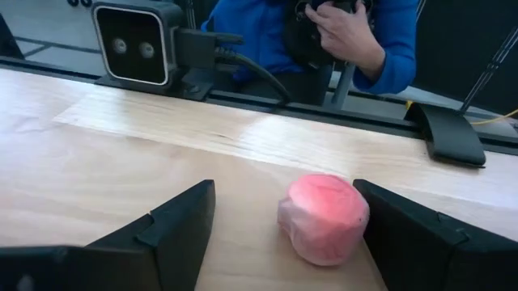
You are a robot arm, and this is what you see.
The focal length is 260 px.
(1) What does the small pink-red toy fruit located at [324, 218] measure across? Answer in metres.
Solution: 0.027 metres
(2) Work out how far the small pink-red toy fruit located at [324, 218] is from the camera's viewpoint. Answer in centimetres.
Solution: 7.9 centimetres
